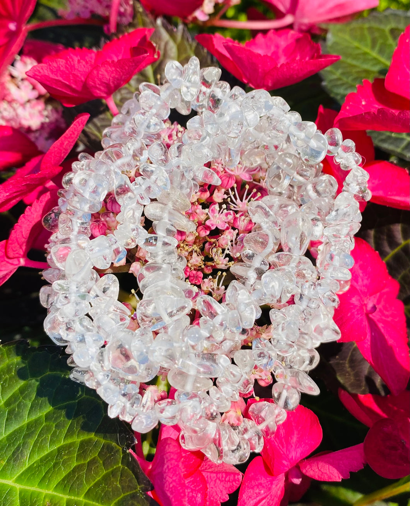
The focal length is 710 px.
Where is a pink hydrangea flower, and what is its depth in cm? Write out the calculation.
Pixel: (375, 317)
Edge pixels: (355, 239), (395, 392)
Apparent span = √((395 − 355)² + (392 − 239)²) = 158 px
True span ≈ 3.5 cm
Distance from the camera = focal length × true span ÷ apparent span = 710 × 3.5 ÷ 158 = 15.7 cm
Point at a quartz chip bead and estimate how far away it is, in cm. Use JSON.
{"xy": [296, 380], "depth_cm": 13.8}
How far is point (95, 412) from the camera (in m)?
0.150
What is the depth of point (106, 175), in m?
0.138
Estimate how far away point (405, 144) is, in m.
0.182
